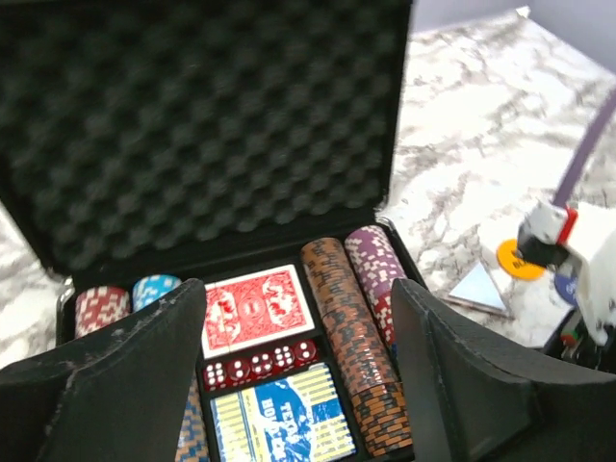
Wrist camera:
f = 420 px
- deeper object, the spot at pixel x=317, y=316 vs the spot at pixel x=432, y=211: the spot at pixel x=432, y=211
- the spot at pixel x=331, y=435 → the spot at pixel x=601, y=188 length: 17.2 in
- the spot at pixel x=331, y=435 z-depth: 11.4 in
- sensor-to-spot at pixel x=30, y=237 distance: 12.4 in
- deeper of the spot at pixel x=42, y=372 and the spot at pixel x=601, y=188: the spot at pixel x=601, y=188
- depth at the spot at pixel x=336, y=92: 12.5 in
